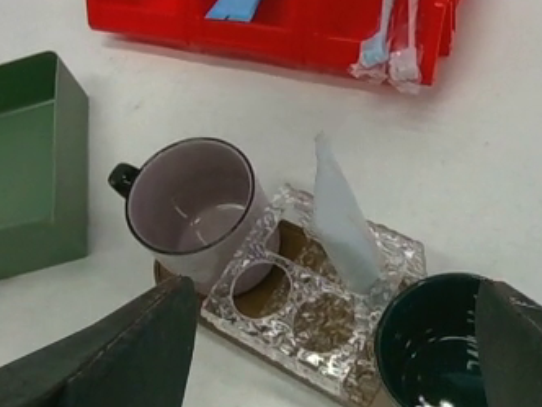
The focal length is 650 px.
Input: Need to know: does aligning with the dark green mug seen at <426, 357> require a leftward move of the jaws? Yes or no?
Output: No
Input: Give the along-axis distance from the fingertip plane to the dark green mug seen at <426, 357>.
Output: 0.117m
